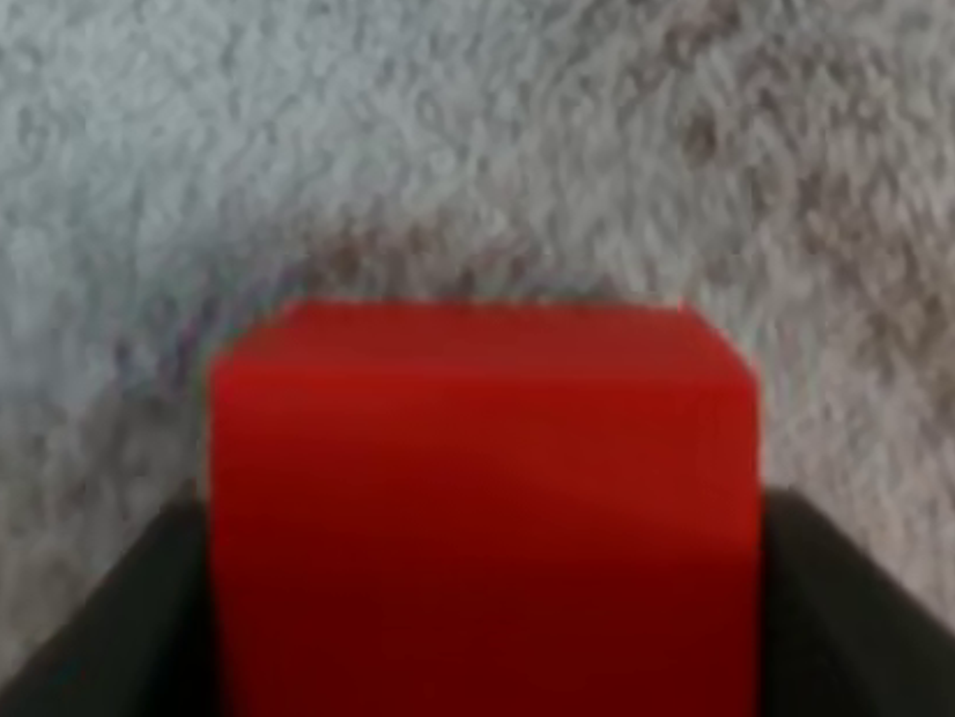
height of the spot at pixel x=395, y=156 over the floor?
0.000 m
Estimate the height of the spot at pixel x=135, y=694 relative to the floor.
0.060 m
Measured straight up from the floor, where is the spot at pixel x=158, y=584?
0.044 m
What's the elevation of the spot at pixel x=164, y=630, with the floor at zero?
0.052 m
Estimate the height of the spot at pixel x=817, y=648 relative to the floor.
0.053 m
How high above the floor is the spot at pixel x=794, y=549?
0.043 m
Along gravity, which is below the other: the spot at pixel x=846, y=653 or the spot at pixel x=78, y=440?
the spot at pixel x=78, y=440
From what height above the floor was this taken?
0.143 m
